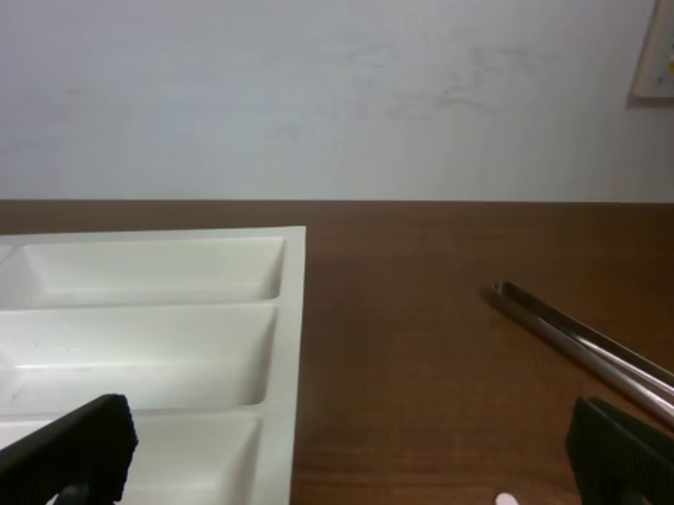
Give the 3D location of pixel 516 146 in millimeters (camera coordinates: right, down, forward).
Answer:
(234, -138, 587)

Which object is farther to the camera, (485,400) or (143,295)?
(143,295)

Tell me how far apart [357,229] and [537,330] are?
0.249m

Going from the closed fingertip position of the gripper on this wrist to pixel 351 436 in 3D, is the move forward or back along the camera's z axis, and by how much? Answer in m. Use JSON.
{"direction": "forward", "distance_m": 0.198}

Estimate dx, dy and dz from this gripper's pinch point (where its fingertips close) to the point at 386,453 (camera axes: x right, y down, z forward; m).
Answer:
(0.029, 0.090, 0.186)

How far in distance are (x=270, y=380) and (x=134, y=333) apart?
5.27 inches

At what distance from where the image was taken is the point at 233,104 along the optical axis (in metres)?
0.575

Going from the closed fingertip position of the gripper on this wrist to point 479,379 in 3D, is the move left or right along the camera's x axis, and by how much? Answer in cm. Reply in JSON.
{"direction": "right", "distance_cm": 10.4}

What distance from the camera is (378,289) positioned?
44.3cm

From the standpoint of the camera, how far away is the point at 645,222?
567mm

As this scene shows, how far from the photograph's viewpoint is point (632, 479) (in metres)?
0.073

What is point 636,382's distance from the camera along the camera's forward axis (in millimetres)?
317

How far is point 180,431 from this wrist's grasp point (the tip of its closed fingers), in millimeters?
184

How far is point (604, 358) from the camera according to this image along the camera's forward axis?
1.117 ft

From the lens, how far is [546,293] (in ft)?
1.420

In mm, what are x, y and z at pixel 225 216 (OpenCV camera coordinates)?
(-143, -46, 589)

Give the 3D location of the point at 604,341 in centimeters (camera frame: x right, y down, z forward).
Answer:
(20.8, 6.9, 34.7)

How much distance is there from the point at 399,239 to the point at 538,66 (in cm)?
26.7

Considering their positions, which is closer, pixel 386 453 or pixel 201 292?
pixel 386 453

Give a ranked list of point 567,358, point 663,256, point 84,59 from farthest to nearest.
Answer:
point 84,59 > point 663,256 > point 567,358

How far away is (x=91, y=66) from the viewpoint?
0.557m

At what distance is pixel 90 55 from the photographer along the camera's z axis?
0.551m

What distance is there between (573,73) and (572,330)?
34.4cm

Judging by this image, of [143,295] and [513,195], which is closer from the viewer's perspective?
[143,295]

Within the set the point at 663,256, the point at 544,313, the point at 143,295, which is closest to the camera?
the point at 544,313

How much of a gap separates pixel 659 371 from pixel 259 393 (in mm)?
286

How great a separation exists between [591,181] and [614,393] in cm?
37.8
